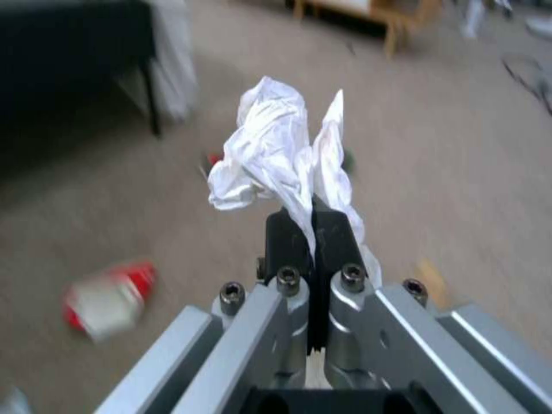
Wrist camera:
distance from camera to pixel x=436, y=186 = 593 millimetres
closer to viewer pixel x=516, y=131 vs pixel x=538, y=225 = pixel x=538, y=225
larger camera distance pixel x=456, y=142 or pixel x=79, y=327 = pixel x=456, y=142
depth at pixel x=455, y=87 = 820 millimetres
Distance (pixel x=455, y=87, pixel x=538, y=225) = 392 millimetres
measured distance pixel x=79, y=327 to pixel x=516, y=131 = 1006 millimetres
